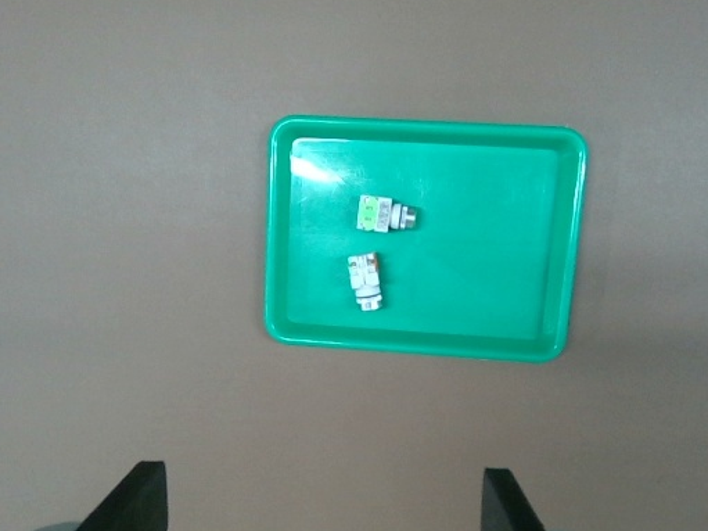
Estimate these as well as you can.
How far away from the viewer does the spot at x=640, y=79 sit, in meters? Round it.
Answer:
Approx. 0.57 meters.
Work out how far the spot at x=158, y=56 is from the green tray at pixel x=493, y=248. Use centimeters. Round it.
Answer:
Approx. 43 centimeters.
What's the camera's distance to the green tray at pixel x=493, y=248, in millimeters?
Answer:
Approx. 604 millimeters.
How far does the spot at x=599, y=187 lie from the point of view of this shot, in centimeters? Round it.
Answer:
Approx. 59 centimeters.
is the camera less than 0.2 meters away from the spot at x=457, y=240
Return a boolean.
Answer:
False
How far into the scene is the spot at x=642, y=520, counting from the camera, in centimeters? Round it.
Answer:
Approx. 63 centimeters.
